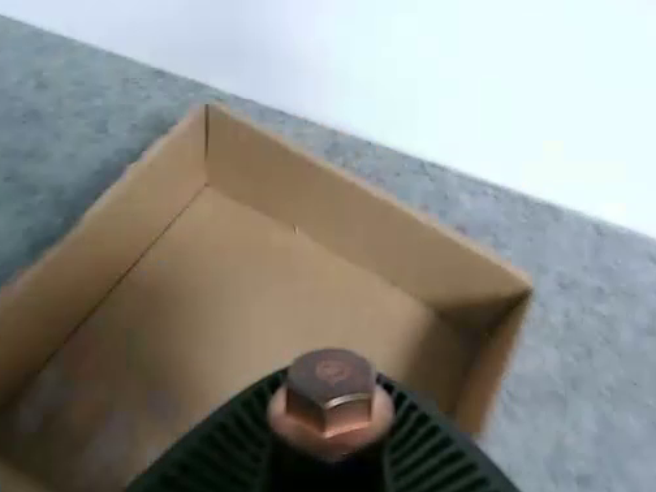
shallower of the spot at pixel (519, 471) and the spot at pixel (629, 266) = spot at pixel (519, 471)
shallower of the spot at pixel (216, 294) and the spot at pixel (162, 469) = spot at pixel (162, 469)
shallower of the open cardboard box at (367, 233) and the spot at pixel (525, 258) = open cardboard box at (367, 233)
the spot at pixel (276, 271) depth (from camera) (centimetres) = 26.3
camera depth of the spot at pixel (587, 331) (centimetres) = 27.4
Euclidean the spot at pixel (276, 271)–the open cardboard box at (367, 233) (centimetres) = 4.6
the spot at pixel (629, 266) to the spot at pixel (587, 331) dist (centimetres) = 5.2
